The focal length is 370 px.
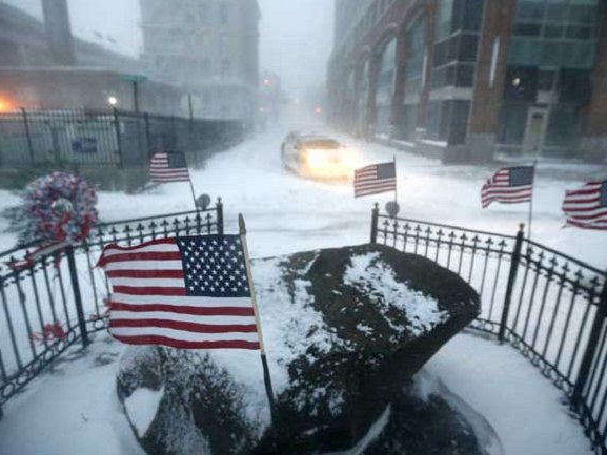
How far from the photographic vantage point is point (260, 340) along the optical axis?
245 cm

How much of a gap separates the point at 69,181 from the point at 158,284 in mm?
3487

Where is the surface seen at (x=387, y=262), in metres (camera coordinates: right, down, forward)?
(1.06, 0.44, 4.58)

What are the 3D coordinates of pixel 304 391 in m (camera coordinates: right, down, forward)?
(0.01, 1.25, 2.80)

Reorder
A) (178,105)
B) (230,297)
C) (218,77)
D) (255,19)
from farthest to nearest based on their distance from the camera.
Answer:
(255,19) → (218,77) → (178,105) → (230,297)

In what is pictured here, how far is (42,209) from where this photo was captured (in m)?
4.92

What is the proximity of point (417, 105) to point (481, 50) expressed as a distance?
7468mm

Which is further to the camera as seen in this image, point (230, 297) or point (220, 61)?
point (220, 61)

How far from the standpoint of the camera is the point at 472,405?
3894 mm

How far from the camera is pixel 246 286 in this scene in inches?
96.4

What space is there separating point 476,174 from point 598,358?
605 inches

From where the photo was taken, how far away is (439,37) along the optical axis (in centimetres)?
2187

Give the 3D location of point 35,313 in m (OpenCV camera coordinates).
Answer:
(-3.99, 1.29, 5.68)

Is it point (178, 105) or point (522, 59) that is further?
point (178, 105)

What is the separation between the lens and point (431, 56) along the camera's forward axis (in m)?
22.5

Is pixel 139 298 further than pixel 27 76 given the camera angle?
No

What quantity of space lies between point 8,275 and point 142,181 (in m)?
10.3

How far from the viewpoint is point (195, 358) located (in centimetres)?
324

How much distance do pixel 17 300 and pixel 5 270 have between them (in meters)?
2.14

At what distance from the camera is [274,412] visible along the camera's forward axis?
2.65m

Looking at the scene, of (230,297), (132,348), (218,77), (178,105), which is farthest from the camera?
(218,77)

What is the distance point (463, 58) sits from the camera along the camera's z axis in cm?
1957

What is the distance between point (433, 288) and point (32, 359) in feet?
15.8
